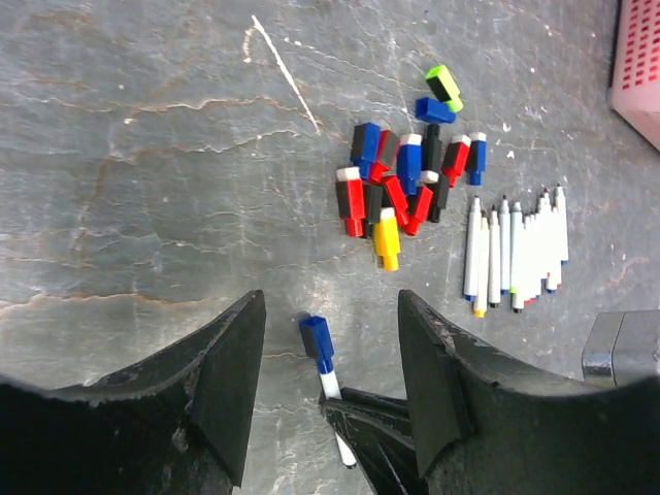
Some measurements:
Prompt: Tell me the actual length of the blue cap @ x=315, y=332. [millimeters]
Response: 35 mm.

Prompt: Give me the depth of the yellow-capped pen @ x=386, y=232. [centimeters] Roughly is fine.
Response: 26 cm.

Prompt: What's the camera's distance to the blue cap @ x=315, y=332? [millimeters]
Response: 224 mm.

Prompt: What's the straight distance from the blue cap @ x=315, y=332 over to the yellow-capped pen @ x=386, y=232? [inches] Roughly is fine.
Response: 3 in.

